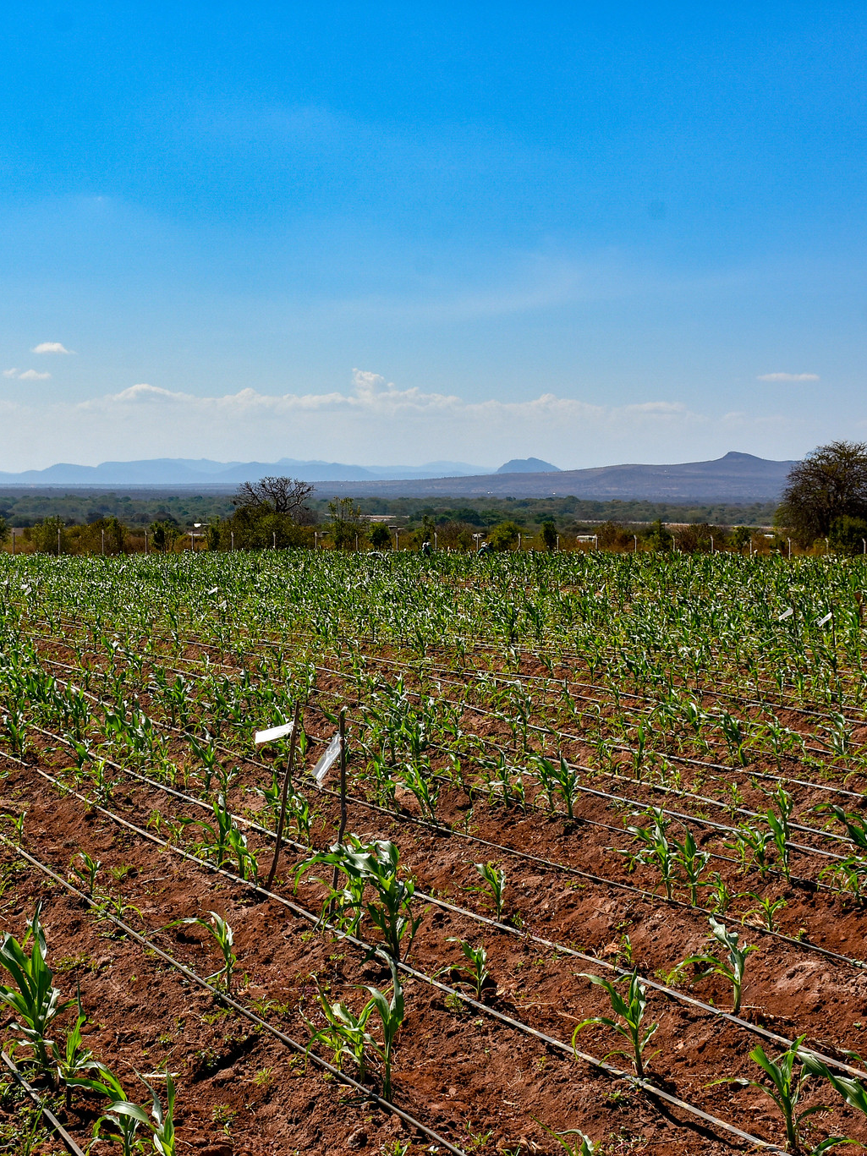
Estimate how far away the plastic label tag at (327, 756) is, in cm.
523.8
